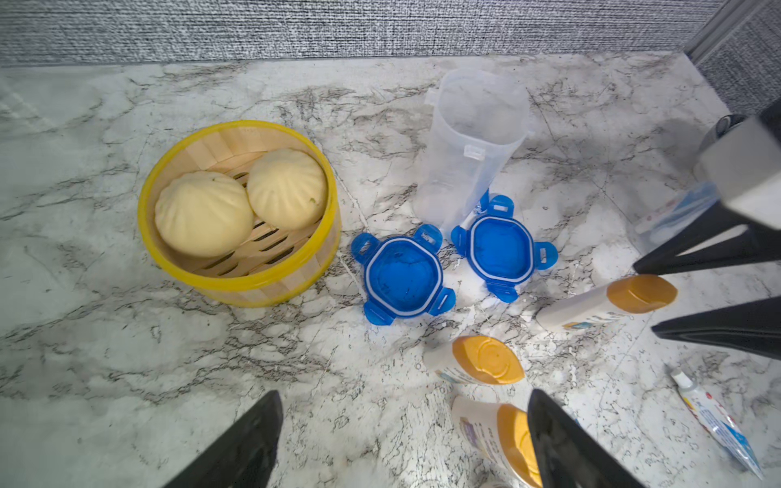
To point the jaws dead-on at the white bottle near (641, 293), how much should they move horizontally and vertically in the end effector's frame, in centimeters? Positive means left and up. [-17.2, -2.7]
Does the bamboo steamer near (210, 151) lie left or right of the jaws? left
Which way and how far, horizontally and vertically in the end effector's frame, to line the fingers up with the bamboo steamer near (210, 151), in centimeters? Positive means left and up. [18.8, 4.6]
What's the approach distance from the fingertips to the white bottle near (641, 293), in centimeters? 9.7
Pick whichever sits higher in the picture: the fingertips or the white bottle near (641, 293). the white bottle near (641, 293)
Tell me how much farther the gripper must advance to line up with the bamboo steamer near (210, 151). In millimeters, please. 220
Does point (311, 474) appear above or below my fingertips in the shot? below
